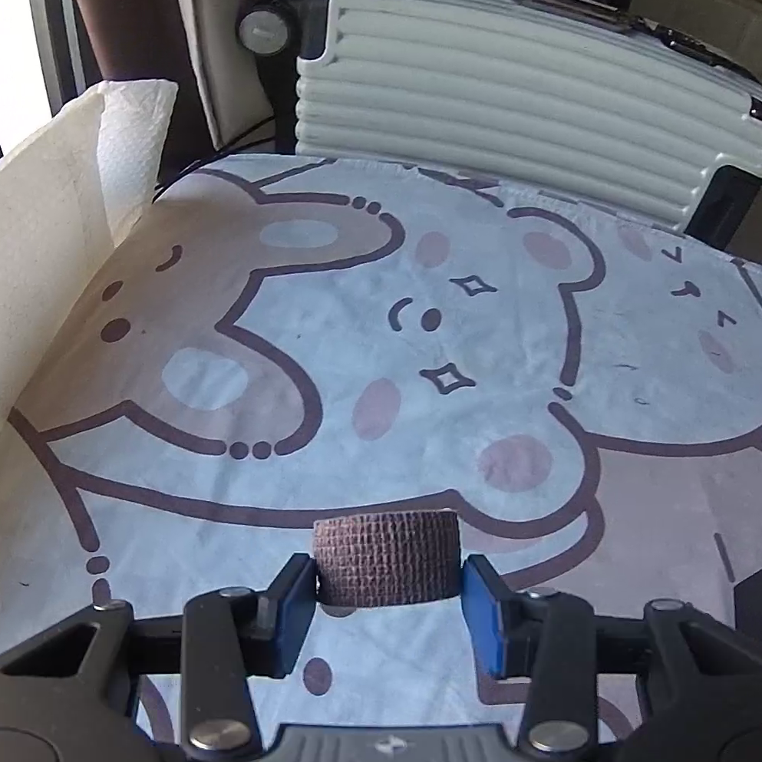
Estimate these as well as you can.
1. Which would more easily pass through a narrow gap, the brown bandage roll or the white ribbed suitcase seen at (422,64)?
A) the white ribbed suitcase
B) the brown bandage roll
B
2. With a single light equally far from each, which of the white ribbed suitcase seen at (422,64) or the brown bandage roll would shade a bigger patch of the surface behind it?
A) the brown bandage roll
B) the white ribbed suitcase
B
